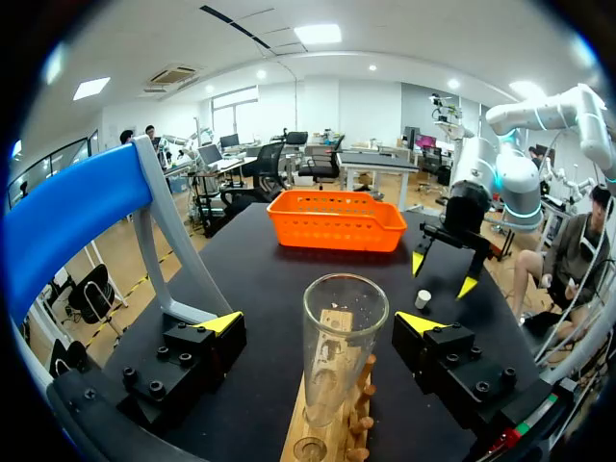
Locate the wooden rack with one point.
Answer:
(332,420)

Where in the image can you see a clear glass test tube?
(336, 347)

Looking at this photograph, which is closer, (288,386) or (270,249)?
(288,386)

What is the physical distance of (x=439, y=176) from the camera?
388.0cm

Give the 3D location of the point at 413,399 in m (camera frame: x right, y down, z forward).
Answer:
(0.111, 0.185, 0.164)

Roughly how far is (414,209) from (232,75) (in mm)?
4364

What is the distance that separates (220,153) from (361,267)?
7.403 feet

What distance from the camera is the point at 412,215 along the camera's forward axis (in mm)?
608

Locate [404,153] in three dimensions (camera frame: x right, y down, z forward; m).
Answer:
(2.085, -2.089, 4.271)

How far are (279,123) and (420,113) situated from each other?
365.9 cm

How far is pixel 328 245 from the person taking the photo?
440mm

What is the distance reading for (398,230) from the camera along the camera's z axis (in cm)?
38.9

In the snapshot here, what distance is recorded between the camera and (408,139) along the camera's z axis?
4202 millimetres

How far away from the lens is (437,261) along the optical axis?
0.397 m

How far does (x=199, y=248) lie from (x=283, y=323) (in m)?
1.965

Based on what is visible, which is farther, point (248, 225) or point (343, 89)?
point (343, 89)

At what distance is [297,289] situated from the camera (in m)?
0.340

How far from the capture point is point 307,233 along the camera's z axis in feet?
1.393

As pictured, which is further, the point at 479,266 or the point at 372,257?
the point at 372,257
